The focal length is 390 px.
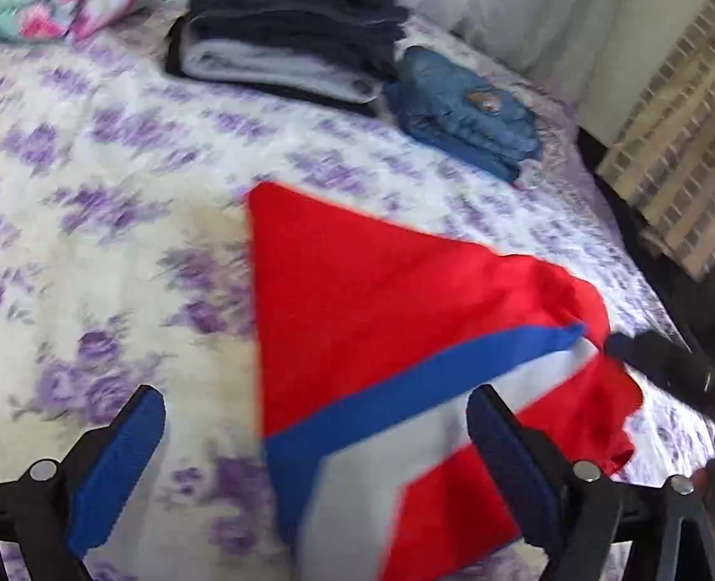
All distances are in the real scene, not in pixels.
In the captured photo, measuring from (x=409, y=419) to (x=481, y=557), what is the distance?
0.059m

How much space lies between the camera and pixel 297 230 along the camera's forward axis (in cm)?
18.5

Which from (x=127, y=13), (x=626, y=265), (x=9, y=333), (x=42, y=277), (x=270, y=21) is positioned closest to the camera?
(x=9, y=333)

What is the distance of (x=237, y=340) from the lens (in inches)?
6.26

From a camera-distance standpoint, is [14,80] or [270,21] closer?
[14,80]

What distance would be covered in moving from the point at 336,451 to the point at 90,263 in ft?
0.440

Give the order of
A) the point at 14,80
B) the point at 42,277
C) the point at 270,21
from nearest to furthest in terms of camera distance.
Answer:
the point at 42,277, the point at 14,80, the point at 270,21

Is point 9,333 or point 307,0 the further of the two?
point 307,0

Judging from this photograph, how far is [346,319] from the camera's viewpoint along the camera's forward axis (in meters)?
0.160

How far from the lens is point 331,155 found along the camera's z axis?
1.101ft

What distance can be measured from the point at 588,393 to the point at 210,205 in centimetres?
23.8

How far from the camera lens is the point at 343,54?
389mm

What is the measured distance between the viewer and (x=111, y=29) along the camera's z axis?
34.0 cm

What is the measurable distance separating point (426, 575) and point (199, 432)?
0.092 m

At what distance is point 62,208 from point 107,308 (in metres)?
0.074

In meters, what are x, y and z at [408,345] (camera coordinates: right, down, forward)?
(0.021, 0.022, 0.156)

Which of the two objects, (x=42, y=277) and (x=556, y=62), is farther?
(x=556, y=62)

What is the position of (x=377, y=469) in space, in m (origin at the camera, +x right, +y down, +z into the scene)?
(0.008, 0.059, 0.118)

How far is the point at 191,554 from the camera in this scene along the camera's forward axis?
0.092 m

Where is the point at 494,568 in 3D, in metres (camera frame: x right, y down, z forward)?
(0.062, 0.118, 0.126)

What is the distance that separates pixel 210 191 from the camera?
22.3 cm

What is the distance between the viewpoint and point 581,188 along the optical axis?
76.3cm

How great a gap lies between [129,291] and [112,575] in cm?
11.6
